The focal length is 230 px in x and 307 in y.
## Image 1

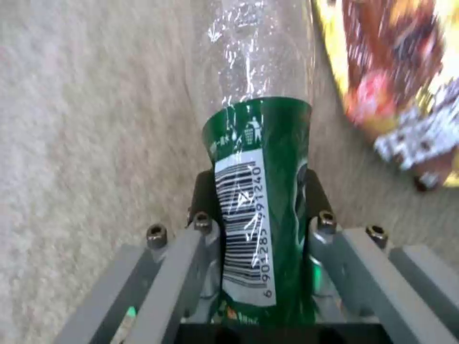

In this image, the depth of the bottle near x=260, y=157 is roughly 8.9 cm.
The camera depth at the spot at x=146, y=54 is 15.8 cm.
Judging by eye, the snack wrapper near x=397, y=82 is 11.4 cm from the camera.
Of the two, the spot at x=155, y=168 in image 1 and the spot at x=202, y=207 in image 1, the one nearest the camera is the spot at x=202, y=207 in image 1.
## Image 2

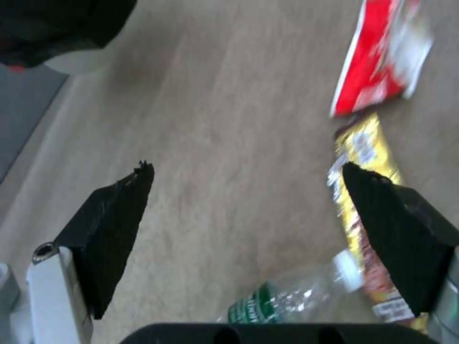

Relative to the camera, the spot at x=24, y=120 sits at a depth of 65.8 cm.
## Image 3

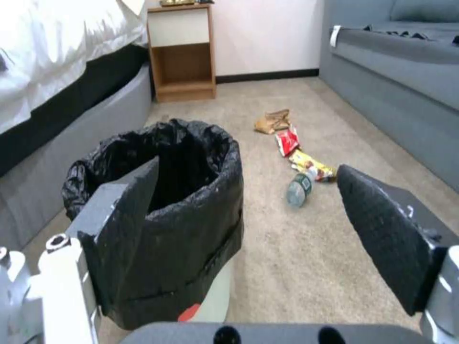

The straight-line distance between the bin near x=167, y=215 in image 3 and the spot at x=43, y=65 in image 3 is 57.8 cm.
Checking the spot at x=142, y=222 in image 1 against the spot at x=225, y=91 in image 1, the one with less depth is the spot at x=225, y=91 in image 1.
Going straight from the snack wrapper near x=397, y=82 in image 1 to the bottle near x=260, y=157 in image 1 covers 8.0 cm.
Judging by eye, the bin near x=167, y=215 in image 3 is 27.9 cm from the camera.
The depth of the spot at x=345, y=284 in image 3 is 52.1 cm.
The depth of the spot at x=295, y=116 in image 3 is 127.4 cm.
